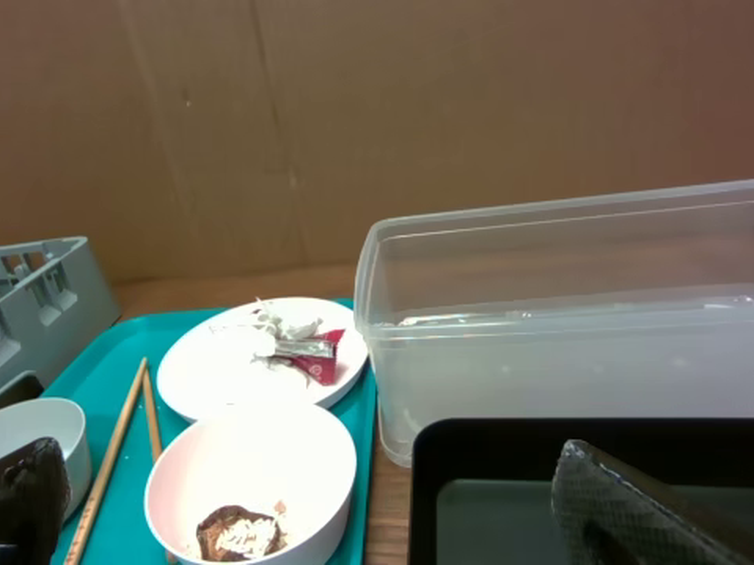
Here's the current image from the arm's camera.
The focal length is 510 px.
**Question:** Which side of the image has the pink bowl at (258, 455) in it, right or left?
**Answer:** Left

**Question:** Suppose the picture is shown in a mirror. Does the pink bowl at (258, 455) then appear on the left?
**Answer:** No

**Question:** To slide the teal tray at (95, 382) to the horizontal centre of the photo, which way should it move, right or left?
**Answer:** Right

